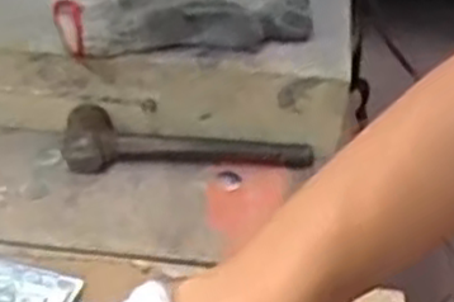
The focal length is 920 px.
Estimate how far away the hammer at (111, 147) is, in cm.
70.9
